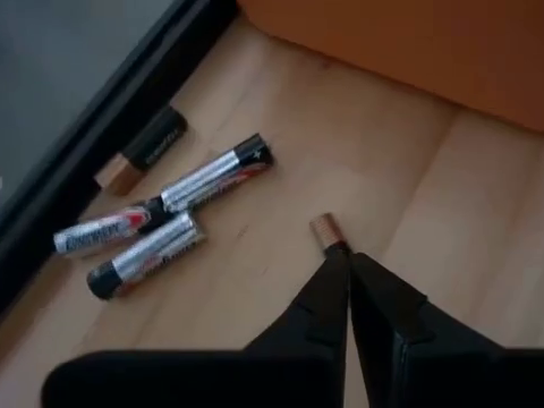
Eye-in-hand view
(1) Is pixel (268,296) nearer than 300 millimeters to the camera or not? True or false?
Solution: True
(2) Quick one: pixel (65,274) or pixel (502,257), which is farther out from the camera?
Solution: Pixel (65,274)
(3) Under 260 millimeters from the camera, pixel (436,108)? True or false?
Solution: True
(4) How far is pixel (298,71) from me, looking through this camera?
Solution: 176 millimeters
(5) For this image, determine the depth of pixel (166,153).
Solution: 180 millimeters
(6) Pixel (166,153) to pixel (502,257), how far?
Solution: 150 millimeters
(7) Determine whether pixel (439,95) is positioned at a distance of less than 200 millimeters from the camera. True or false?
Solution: True
